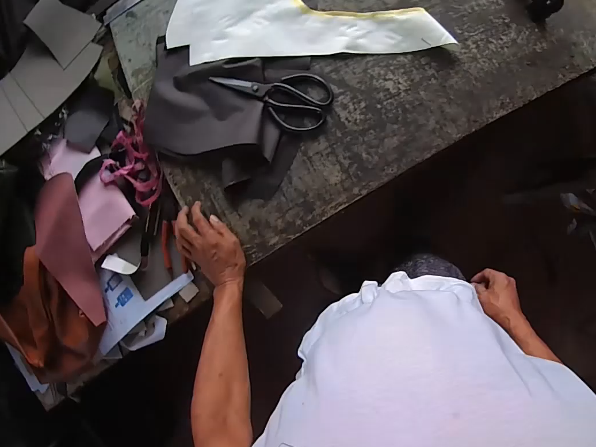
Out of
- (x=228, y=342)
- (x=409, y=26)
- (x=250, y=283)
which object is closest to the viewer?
(x=228, y=342)

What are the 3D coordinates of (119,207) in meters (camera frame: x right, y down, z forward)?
(-0.333, -0.029, 0.591)

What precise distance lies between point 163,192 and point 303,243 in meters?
0.732

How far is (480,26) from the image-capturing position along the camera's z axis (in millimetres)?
552

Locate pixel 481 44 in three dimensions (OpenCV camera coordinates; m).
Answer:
(0.336, -0.358, 0.555)

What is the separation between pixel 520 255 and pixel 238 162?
4.102ft

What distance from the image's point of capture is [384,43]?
1.827 ft

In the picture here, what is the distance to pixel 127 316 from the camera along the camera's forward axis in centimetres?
61.9

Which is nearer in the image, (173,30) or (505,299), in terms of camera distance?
(505,299)

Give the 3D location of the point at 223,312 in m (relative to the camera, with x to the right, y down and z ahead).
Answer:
(-0.114, 0.128, 0.504)

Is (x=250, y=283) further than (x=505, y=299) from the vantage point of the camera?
Yes

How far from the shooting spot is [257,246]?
58.8cm

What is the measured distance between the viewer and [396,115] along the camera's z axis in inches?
22.62

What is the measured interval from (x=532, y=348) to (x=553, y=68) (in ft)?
1.868

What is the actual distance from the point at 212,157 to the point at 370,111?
279 millimetres

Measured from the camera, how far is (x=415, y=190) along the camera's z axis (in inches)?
47.48

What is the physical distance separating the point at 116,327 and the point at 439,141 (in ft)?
2.340

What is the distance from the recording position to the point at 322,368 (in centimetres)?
36.1

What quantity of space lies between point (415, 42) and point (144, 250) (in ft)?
2.015

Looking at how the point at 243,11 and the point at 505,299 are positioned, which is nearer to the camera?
the point at 505,299

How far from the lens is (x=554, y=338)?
1.356 meters

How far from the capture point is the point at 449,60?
56.2 cm

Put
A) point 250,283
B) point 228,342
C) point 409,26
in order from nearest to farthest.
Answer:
point 228,342 → point 409,26 → point 250,283
